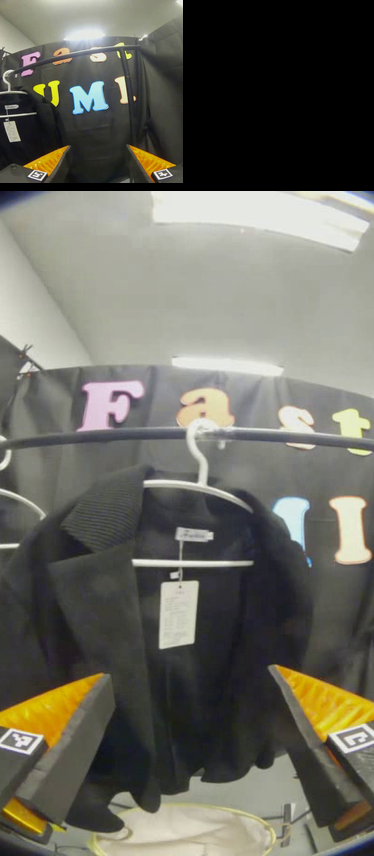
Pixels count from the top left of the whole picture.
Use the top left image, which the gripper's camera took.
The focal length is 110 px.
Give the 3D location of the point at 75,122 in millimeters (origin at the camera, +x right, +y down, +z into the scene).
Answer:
(-151, 320, 950)

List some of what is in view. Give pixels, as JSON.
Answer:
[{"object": "rack", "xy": [129, 105]}]

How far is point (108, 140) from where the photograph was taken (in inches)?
35.10

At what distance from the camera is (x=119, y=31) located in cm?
246.9

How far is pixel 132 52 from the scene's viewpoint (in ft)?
3.550

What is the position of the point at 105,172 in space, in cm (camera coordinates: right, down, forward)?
(13.0, 93.1, 81.4)

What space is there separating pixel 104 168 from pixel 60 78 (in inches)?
44.67

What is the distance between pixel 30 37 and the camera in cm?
245.0

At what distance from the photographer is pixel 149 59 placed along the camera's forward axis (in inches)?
37.12

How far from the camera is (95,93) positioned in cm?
101.8

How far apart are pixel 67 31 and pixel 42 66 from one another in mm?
2040

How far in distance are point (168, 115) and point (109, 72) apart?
715 millimetres

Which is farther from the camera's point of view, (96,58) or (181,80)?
(96,58)

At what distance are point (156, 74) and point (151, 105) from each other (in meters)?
0.336

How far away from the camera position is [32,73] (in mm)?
1101

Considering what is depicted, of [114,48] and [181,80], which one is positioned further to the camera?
[181,80]

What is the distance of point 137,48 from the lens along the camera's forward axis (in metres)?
0.283

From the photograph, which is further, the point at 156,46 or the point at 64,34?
the point at 64,34
